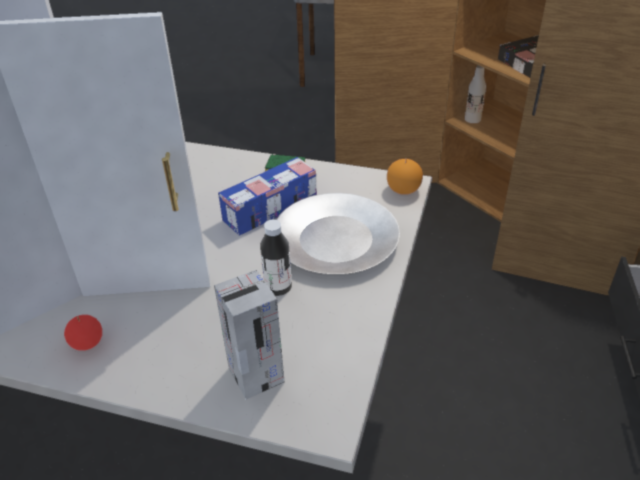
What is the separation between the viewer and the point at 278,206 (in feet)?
4.597

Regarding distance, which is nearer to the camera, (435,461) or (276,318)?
(276,318)

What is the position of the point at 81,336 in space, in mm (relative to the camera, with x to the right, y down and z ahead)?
(-406, 164, 1103)

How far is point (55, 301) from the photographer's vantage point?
121.4 centimetres

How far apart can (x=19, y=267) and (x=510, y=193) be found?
1.451 m

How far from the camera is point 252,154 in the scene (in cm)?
161.3

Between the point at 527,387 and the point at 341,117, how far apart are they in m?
1.163

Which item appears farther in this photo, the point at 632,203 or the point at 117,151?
the point at 632,203

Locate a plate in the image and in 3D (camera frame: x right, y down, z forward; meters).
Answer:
(338, 233), at (0.039, -0.014, 1.364)

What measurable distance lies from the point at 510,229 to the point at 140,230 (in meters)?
1.347

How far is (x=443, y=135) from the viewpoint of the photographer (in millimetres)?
2501

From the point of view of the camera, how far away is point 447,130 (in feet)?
8.201

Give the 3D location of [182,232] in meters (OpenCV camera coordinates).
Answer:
(-0.246, -0.013, 1.160)

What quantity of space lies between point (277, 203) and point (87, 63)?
544 mm

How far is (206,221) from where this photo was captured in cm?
141.2

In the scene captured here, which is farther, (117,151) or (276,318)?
(117,151)

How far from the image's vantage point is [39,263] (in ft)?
3.778

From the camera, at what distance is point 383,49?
225.9 centimetres
